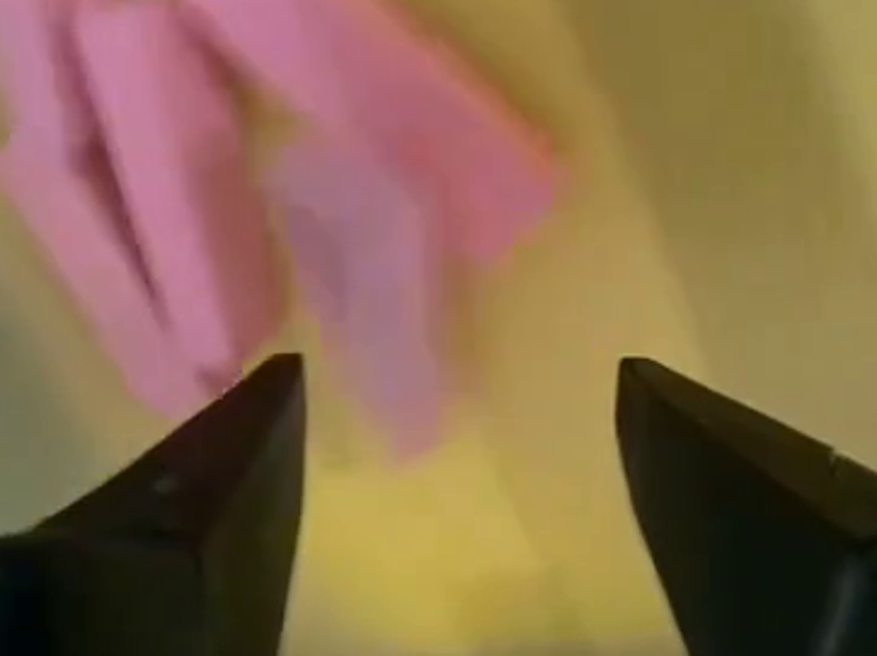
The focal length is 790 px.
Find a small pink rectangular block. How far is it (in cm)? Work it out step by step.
Position in the image: (304, 22)
Opposite edges: (329, 125), (418, 29)
Apparent size = sqrt((418 - 329)^2 + (125 - 29)^2) = 131 px
Actual size: about 2.4 cm
Distance = focal length * actual size / apparent size = 790 * 2.4 / 131 = 14.5 cm
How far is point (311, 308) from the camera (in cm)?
17.6
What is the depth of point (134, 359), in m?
0.19
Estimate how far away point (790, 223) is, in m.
0.14
